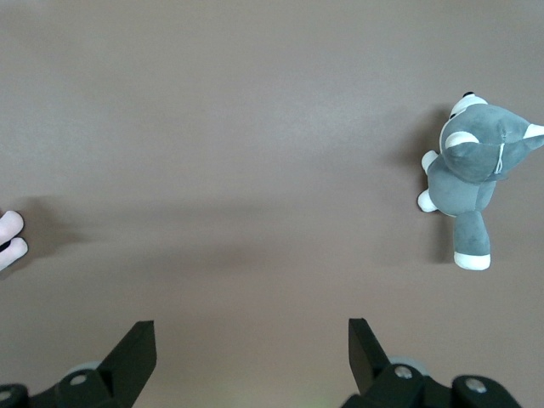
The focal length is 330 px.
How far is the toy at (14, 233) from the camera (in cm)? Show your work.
Actual size ≈ 9.3 cm
Edges: (14, 212), (14, 261)
Size in pixels = 261 - 212 = 49 px
Distance from the camera = focal length * actual size / size in pixels = 330 * 9.3 / 49 = 62.6 cm
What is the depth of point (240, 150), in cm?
60.7
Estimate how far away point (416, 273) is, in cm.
63.5
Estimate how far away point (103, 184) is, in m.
0.620
